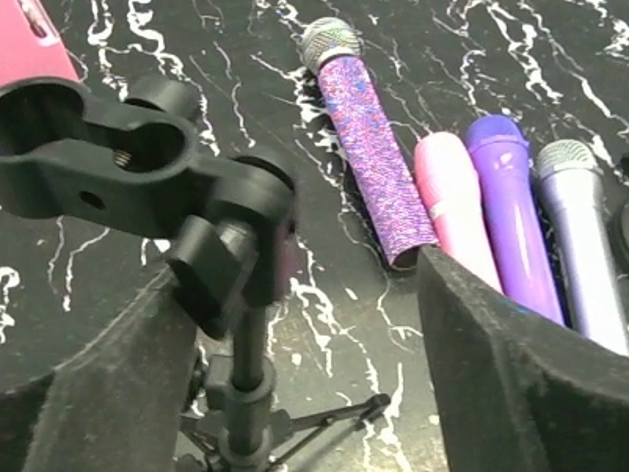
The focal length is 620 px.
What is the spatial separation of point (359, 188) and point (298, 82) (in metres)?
0.141

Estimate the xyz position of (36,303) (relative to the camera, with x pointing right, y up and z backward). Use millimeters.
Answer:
(-177, -43, -396)

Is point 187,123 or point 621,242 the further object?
point 621,242

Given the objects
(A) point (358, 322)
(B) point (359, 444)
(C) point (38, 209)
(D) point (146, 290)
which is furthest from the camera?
(A) point (358, 322)

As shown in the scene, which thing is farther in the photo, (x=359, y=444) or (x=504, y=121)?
(x=504, y=121)

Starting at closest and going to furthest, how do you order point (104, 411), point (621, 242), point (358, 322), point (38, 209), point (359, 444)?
point (104, 411), point (38, 209), point (359, 444), point (358, 322), point (621, 242)

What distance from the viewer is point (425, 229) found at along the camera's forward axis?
0.415 m

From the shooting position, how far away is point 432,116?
0.524 m

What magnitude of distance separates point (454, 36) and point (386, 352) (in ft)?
1.131

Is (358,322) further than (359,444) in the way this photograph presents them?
Yes

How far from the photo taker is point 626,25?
0.628m

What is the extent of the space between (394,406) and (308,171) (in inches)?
7.46

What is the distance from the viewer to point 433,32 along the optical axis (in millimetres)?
593

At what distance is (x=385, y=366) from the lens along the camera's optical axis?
39.3cm

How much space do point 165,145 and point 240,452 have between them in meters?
0.165

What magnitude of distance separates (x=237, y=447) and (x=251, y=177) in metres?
0.164

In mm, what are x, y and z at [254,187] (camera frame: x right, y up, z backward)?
(-12, 10, -121)

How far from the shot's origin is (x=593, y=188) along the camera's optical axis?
0.438 m

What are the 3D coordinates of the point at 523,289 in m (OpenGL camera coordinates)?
(0.135, -0.034, -0.399)

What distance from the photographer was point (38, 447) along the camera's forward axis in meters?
0.062

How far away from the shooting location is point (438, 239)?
1.385 ft

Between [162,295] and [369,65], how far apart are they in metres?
0.480

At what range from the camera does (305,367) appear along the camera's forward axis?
38.7cm
